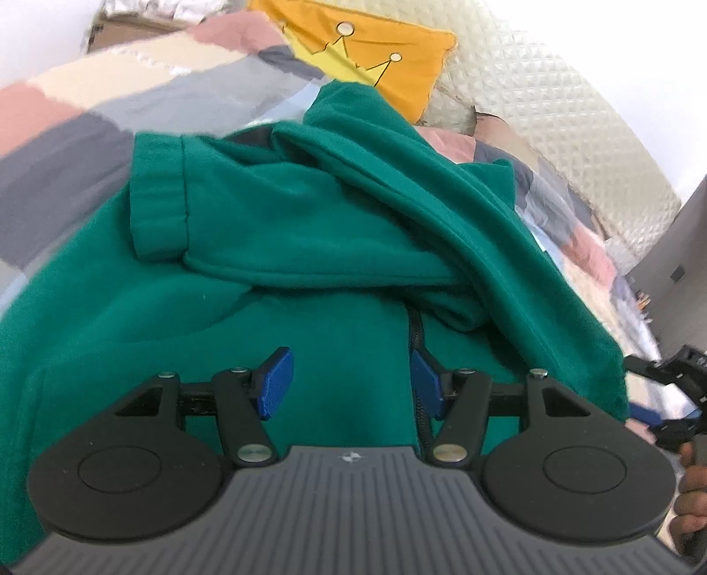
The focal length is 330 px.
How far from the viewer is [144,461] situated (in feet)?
0.162

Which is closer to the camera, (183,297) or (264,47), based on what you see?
(183,297)

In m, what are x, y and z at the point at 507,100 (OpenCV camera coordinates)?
(0.494, -0.566, 0.873)

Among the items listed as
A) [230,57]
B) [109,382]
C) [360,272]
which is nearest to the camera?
[109,382]

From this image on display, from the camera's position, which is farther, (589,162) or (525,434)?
(589,162)

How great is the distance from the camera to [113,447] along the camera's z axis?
0.166ft

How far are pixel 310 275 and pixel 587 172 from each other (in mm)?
1217

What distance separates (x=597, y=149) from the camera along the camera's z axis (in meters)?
0.894

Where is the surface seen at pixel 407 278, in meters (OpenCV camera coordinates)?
(0.036, 0.001, 0.225)

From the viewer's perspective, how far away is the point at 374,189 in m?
0.233

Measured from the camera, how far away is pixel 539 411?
7.0 cm

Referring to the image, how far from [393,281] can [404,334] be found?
38 millimetres

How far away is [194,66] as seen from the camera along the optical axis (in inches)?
16.30

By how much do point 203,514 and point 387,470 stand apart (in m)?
0.035

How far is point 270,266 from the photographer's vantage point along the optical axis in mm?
189

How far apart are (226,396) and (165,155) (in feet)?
0.529

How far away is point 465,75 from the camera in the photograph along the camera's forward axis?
852mm

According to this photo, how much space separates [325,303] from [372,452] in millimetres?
154

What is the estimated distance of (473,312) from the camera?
9.44 inches

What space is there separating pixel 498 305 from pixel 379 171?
133 millimetres

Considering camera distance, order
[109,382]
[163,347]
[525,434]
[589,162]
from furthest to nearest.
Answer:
[589,162] → [163,347] → [109,382] → [525,434]

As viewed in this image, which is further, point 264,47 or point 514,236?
point 264,47

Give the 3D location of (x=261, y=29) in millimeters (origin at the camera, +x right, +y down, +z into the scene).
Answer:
(-213, -572, 589)
